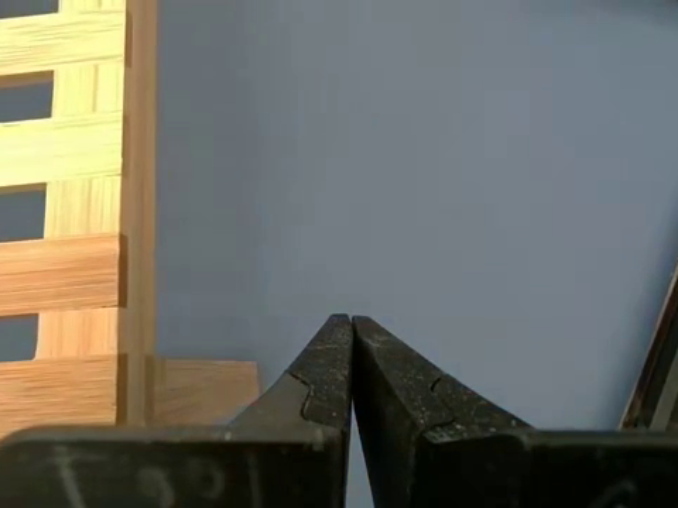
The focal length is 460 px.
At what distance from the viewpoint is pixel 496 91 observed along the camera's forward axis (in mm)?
302

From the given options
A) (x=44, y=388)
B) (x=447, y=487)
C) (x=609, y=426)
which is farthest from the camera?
(x=609, y=426)

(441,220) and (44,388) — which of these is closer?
(44,388)

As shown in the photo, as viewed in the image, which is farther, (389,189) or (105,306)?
(389,189)

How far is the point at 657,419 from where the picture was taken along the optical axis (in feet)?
0.850

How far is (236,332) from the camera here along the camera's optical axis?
26.7 cm

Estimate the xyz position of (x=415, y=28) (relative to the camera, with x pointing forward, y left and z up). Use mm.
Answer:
(309, -51, 150)

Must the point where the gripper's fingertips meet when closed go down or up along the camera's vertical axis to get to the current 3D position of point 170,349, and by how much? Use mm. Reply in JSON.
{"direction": "down", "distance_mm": 37}

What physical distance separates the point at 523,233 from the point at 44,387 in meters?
0.261

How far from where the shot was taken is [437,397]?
66 millimetres

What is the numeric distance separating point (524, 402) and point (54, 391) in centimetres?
24.4

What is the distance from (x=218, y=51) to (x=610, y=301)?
0.295 meters

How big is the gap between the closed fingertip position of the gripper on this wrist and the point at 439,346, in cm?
17.0

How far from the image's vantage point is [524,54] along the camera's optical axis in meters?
0.308

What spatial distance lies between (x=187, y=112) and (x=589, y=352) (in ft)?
0.945

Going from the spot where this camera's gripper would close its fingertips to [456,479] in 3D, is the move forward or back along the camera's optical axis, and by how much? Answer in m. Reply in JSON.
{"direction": "back", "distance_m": 0.062}

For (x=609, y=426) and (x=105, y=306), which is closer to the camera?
(x=105, y=306)

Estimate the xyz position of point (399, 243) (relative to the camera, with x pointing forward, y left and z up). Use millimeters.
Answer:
(278, -35, 6)

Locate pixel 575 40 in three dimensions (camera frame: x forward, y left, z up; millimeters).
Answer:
(313, -156, 142)

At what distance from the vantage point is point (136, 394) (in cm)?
9.9

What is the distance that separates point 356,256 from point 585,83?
0.188 m

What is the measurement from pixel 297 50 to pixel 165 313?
0.635ft

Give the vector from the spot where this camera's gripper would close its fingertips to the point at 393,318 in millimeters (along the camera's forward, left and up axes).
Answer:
(161, -28, -18)

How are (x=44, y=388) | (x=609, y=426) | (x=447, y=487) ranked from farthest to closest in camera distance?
1. (x=609, y=426)
2. (x=44, y=388)
3. (x=447, y=487)

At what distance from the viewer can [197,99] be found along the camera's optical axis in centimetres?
30.0

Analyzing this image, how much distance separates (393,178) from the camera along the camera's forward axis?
287mm

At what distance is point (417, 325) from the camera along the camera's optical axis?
269mm
